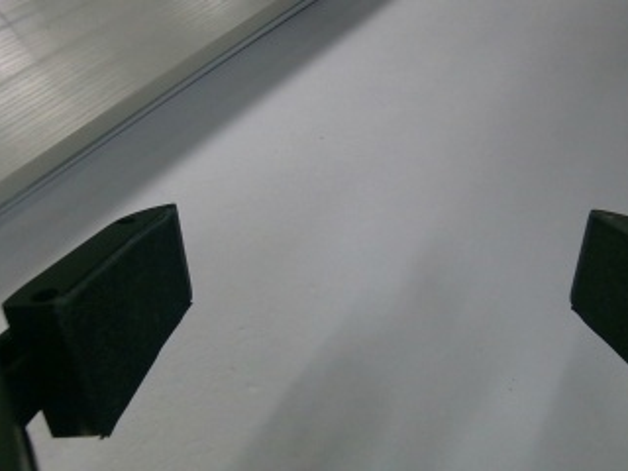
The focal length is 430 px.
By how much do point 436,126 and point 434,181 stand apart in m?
0.04

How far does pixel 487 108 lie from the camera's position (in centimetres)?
21.5

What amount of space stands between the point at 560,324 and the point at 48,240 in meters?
0.21

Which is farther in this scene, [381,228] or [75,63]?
[75,63]

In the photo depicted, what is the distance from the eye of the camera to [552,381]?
0.14 m

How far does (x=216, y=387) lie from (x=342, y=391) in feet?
0.14

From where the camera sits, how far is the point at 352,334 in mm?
154

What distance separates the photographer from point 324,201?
19.1 cm

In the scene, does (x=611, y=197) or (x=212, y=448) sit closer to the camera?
(x=212, y=448)

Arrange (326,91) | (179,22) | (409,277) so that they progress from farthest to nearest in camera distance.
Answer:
1. (179,22)
2. (326,91)
3. (409,277)

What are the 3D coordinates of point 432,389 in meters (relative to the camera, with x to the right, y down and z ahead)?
(0.040, 0.052, 0.140)

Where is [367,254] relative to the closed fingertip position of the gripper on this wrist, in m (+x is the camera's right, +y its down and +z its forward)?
(0.002, 0.006, 0.062)

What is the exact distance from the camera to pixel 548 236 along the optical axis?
0.552 ft

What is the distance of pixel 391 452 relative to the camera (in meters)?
0.13

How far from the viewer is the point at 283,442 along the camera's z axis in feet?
0.45

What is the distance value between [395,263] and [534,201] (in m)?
0.07

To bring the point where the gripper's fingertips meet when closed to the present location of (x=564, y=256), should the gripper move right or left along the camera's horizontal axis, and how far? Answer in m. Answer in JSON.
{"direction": "right", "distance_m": 0.081}

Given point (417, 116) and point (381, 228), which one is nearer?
point (381, 228)

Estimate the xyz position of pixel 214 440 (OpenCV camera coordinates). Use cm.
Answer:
(-3.1, 6.6, 13.9)

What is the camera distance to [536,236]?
6.65 inches

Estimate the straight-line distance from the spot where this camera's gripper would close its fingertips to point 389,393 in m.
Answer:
0.06

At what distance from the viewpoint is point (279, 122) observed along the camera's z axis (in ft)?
0.73

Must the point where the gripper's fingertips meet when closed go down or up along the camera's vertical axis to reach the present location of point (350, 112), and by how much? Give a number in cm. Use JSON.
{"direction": "up", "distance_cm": 6.6}

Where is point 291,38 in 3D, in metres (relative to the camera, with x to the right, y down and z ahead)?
(-0.013, -0.122, 0.265)

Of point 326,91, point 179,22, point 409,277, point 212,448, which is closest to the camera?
point 212,448

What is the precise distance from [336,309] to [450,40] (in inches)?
7.33
